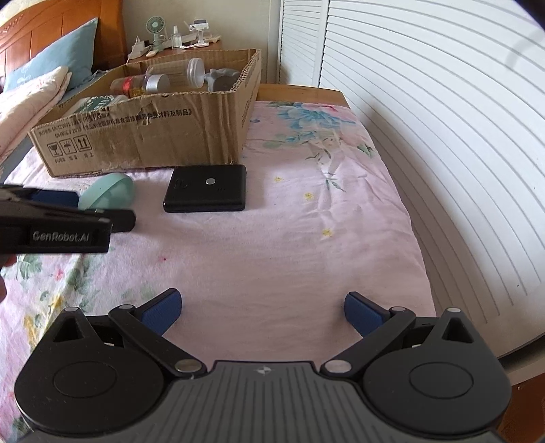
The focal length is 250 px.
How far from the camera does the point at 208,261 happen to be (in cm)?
17.0

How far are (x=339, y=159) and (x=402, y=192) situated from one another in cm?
22.8

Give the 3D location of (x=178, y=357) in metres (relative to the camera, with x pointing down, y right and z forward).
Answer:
(0.033, -0.023, 0.060)

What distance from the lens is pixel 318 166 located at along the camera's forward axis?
234mm

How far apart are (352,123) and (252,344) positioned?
0.946 ft

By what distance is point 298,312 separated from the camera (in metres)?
0.147

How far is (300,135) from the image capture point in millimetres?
271

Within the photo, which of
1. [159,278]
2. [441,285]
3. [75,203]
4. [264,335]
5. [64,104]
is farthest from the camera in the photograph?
[441,285]

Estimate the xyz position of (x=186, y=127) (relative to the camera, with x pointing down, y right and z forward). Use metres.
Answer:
(-0.090, -0.065, 0.193)

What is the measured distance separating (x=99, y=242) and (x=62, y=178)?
8.21 inches

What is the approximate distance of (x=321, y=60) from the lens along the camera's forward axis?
1.988 ft

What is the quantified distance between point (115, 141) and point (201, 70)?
21.5 cm

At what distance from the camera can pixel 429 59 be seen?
0.241 metres

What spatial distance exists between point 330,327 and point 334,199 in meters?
0.108

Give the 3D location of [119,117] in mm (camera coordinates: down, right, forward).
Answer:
(-103, -128, 181)

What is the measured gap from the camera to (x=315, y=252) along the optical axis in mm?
174

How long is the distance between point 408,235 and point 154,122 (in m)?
0.230

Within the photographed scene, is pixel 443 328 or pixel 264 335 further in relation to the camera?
pixel 264 335

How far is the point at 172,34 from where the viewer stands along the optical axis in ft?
2.957

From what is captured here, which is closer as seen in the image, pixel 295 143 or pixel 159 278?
pixel 159 278

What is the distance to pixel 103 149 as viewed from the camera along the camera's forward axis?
0.678ft

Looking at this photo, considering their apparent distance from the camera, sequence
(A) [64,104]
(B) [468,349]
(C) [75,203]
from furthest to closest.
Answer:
(A) [64,104]
(C) [75,203]
(B) [468,349]

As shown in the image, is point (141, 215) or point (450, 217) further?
point (450, 217)
